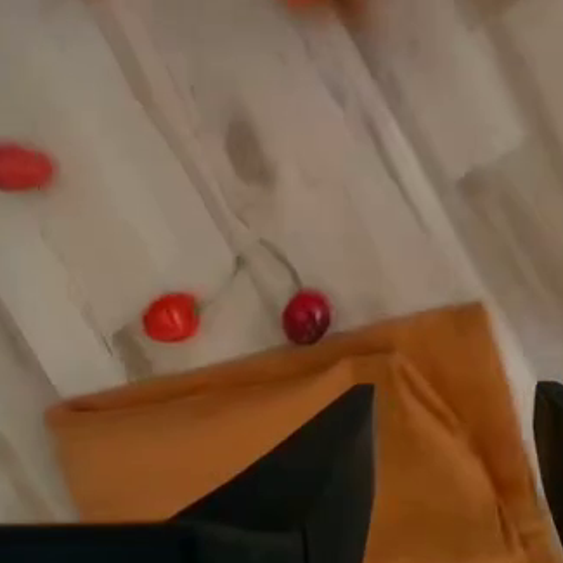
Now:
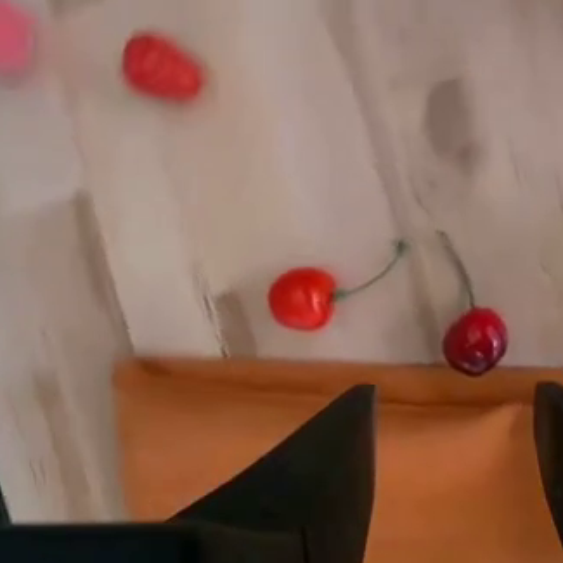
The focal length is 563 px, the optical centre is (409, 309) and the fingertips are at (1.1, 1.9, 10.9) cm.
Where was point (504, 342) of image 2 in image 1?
[330, 311]
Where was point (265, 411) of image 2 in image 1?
[173, 417]
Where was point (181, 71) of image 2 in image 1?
[32, 166]
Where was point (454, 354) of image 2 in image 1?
[293, 331]
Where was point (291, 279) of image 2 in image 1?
[157, 305]
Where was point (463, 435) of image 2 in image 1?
[309, 391]
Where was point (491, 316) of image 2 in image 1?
[315, 294]
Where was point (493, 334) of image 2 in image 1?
[319, 308]
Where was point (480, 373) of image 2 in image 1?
[315, 340]
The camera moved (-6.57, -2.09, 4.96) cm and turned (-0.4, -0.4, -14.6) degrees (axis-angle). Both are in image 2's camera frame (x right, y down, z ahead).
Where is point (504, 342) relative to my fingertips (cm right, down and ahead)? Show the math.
In image 1: (330, 311)
Lens distortion: small
Without the rotation = (330, 311) rotated by (0.4, 0.4, 14.6) degrees = (336, 288)
Shift in x = 336 − 504 = -168 px
Pixels from centre = 336 − 409 = -73 px
Depth = (focal length × move right − pixels from centre × move ahead) / shift = (563 × (-6.57) − (-73) × 4.96) / (-168) = (-3698.91 − (-362.08)) / (-168) = -3336.83 / (-168) = 19.9 cm
Right of the camera = (x − centre x) × depth / focal length = (504 − 409) × 19.9 / 563 = 3.4 cm
Down from the camera = (y − centre y) × depth / focal length = (342 − 309) × 19.9 / 563 = 1.2 cm
From the fingertips = (right, down, depth) − fingertips = (3.4, 1.2, 19.9) − (1.1, 1.9, 10.9) = (2.3, -0.7, 9.0) cm
Between the fingers? no
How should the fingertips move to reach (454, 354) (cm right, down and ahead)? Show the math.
In image 1: (293, 331)
Lens distortion: small
Without the rotation = (293, 331) rotated by (0.4, 0.4, 14.6) degrees = (296, 298)
Shift in x = 296 − 454 = -158 px
Pixels from centre = 296 − 409 = -113 px
Depth = (focal length × move right − pixels from centre × move ahead) / shift = (563 × (-6.57) − (-113) × 4.96) / (-158) = (-3698.91 − (-560.48)) / (-158) = -3138.43 / (-158) = 19.9 cm
Right of the camera = (x − centre x) × depth / focal length = (454 − 409) × 19.9 / 563 = 1.6 cm
Down from the camera = (y − centre y) × depth / focal length = (354 − 309) × 19.9 / 563 = 1.6 cm
From the fingertips = (right, down, depth) − fingertips = (1.6, 1.6, 19.9) − (1.1, 1.9, 10.9) = (0.5, -0.3, 9.0) cm
Between the fingers? no
